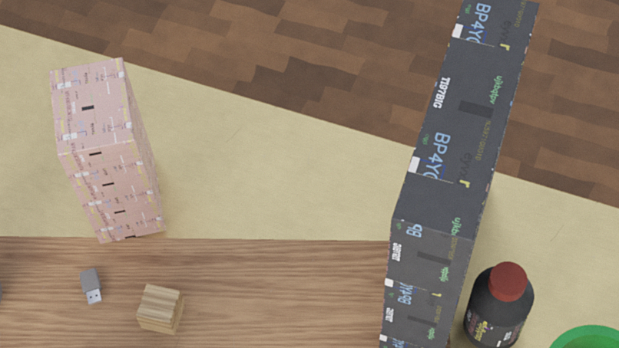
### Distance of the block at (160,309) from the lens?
~34.7 inches

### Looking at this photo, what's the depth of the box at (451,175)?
~26.0 inches

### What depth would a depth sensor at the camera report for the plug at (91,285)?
~36.2 inches

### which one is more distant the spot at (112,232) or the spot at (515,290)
The spot at (112,232)

